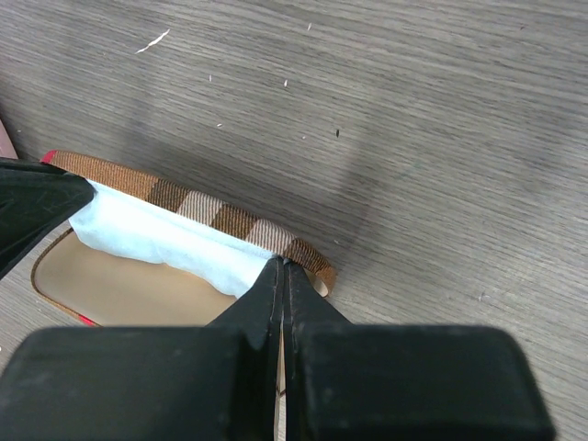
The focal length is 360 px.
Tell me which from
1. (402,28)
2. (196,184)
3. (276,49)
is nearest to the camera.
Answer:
(402,28)

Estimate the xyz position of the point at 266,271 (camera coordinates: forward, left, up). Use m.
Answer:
(0.128, 0.008, -0.016)

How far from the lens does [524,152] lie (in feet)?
0.486

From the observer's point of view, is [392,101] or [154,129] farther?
[154,129]

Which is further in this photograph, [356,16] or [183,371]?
[356,16]

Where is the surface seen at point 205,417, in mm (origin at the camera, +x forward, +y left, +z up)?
(30, 7, -16)

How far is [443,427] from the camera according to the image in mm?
29

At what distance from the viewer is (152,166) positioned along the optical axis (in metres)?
0.215

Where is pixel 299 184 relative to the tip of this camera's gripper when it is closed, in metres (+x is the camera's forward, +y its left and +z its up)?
(0.035, -0.008, 0.038)

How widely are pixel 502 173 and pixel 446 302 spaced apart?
0.064 metres

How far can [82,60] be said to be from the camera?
0.715 ft

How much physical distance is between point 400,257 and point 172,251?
0.117 meters

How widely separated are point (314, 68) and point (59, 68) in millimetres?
168

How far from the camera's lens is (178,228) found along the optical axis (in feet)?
0.601

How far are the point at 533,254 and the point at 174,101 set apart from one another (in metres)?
0.194

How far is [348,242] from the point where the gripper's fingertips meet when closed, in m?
0.046

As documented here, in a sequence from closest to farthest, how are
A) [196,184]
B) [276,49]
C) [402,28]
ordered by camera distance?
[402,28]
[276,49]
[196,184]

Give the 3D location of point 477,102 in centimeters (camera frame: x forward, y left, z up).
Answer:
(15.0, -7.9, 5.1)

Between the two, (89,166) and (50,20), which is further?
(50,20)

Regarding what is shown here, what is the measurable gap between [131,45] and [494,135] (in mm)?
195

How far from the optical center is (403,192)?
16.8cm

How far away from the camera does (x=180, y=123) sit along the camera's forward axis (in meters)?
0.202

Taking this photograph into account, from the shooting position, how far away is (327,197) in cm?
18.1

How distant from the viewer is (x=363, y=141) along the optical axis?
0.170 metres

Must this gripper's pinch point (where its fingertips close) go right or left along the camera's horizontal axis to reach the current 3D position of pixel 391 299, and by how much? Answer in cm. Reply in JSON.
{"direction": "right", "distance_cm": 5.3}

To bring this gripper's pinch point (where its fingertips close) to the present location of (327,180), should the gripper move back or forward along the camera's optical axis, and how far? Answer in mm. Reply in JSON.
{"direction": "forward", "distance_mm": 30}

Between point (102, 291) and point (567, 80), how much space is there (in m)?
0.231
